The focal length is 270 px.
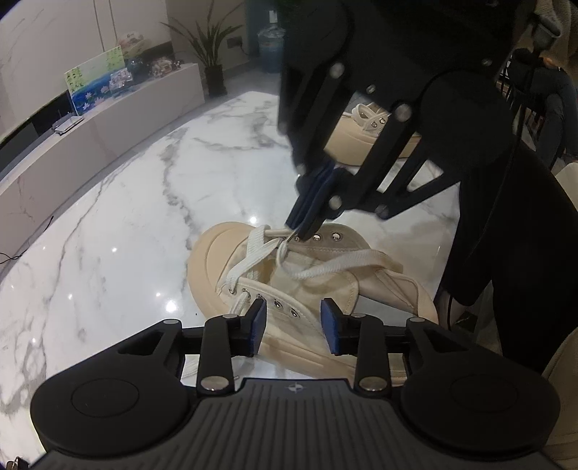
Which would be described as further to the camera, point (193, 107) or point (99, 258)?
point (193, 107)

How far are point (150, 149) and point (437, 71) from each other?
21.38 inches

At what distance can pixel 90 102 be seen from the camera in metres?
1.033

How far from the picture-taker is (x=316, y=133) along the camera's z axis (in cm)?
13.5

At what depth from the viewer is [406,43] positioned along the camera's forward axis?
0.274 feet

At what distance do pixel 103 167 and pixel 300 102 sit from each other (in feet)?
4.905

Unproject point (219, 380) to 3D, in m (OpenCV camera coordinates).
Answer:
(-0.019, 0.036, 0.061)

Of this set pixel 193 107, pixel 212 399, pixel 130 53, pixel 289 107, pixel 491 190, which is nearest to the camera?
pixel 212 399

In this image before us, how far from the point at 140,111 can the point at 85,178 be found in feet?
1.548

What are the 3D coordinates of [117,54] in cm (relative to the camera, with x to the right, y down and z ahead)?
(-101.3, -106.8, 101.5)

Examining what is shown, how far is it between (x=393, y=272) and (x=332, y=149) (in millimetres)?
249

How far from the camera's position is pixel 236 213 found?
1.147 ft

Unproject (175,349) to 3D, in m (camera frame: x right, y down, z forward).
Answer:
(-0.043, 0.039, 0.085)

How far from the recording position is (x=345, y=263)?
0.201 m

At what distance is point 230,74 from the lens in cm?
186.8

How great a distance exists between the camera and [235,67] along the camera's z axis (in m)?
1.884

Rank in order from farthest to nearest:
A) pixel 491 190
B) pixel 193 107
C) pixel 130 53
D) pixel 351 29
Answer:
pixel 193 107, pixel 130 53, pixel 491 190, pixel 351 29

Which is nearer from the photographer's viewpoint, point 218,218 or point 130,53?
point 218,218

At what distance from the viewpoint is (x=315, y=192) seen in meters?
0.151

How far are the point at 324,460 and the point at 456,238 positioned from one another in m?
0.393

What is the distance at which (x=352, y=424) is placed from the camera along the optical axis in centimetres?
4.3

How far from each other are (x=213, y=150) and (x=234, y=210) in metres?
0.168

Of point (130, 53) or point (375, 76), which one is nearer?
point (375, 76)
